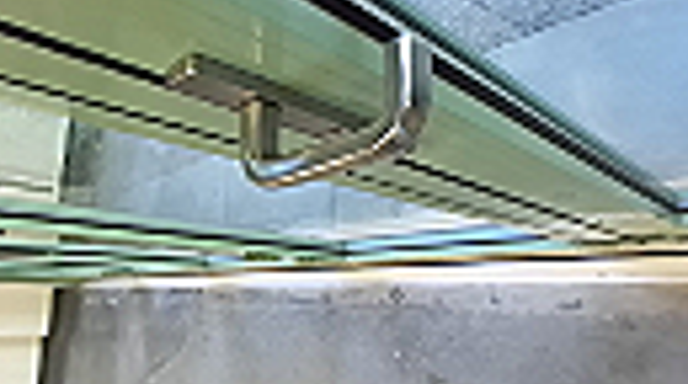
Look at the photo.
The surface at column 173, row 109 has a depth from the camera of 13.2 in.
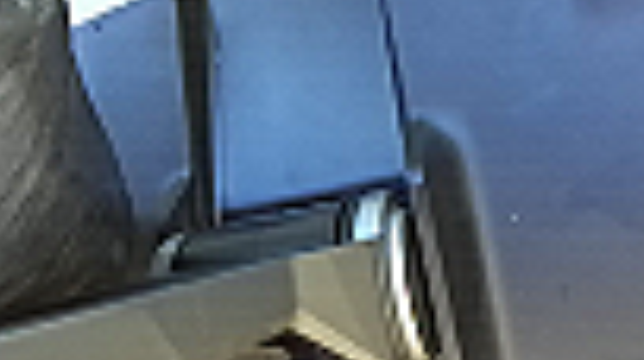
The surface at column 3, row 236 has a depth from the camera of 10.1 in.
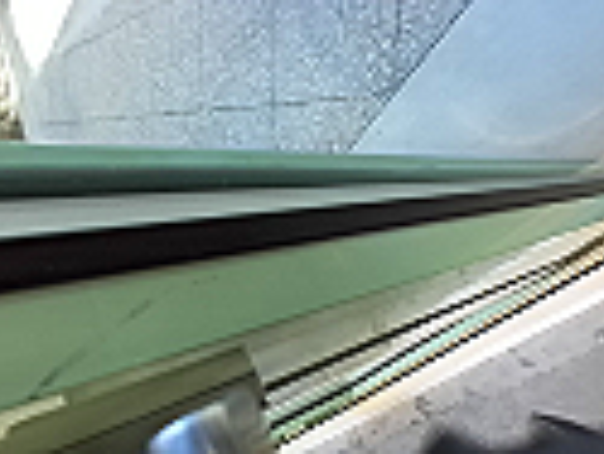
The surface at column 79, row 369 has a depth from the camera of 6.2 in.
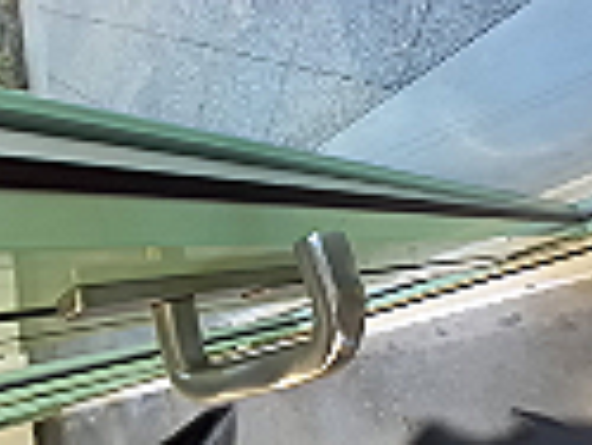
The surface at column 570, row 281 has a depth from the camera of 39.3 in.
